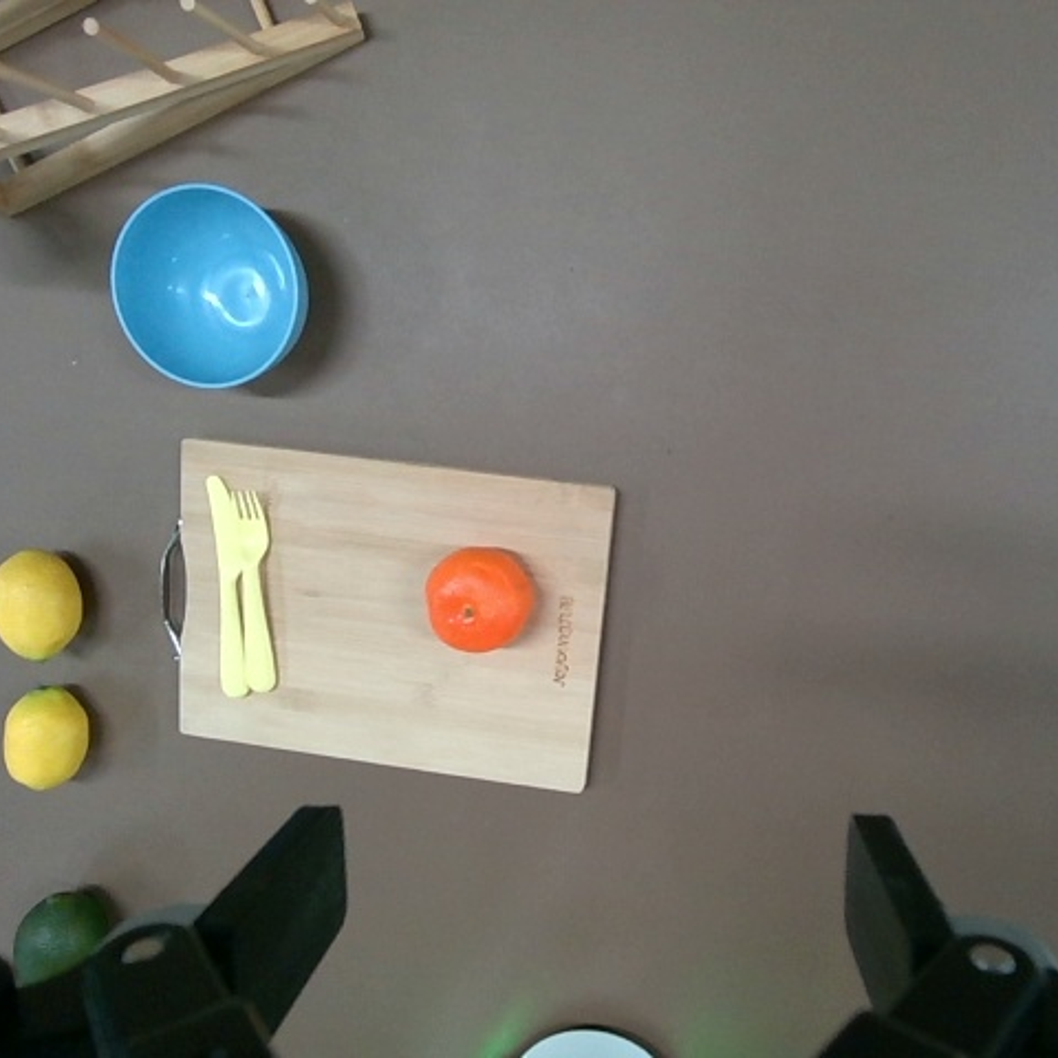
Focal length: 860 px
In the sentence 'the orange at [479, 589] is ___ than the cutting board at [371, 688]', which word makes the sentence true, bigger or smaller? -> smaller
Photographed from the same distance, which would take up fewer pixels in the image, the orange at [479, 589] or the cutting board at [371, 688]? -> the orange
